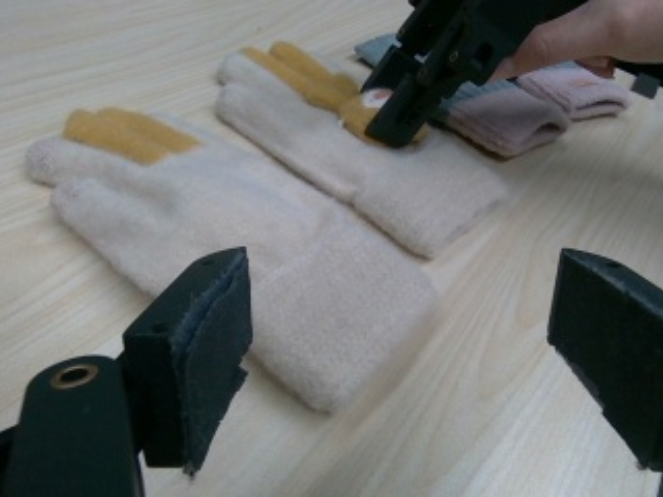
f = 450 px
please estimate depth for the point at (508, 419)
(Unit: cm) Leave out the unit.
16.6
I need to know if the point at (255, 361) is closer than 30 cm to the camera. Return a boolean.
true
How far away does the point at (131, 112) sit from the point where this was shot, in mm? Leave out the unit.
246
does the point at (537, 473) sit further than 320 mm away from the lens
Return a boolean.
false
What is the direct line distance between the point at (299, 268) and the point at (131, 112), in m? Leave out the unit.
0.141
